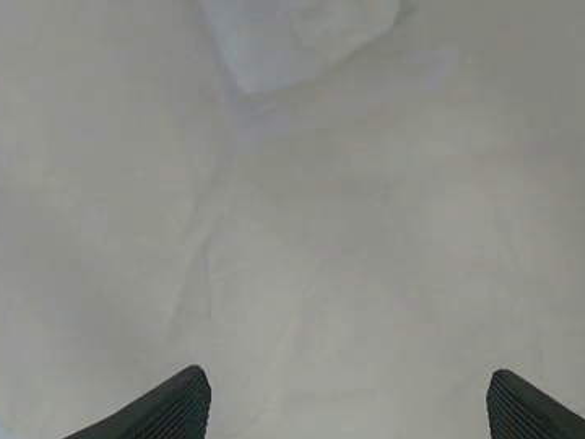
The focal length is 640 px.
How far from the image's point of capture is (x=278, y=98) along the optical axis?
0.889 feet

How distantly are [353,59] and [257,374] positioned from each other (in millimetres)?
174

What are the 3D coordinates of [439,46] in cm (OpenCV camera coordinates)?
(5.6, -6.5, 24.2)

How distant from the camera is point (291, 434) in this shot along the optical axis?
35.0cm

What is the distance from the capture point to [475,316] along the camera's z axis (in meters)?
0.284

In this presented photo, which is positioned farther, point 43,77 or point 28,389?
point 28,389

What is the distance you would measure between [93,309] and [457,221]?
205mm

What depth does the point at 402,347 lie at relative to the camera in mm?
303

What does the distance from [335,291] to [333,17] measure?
12.3 cm

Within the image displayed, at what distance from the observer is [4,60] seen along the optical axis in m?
0.305

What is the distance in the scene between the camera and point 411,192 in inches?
10.60

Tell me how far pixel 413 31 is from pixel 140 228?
6.37 inches

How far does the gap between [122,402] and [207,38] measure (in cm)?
22.4

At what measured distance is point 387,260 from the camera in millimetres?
287

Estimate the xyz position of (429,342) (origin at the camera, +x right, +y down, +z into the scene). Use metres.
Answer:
(0.066, 0.059, 0.297)

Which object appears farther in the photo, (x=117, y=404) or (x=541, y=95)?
(x=117, y=404)

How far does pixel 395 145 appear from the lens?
264 mm

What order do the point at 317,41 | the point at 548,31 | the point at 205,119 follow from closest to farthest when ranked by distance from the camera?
the point at 548,31 → the point at 317,41 → the point at 205,119

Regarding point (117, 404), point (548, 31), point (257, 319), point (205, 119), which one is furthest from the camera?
point (117, 404)

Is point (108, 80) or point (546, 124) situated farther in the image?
point (108, 80)

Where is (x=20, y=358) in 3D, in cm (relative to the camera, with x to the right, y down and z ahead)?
(-16.4, 8.5, 39.2)

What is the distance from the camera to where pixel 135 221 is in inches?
12.62
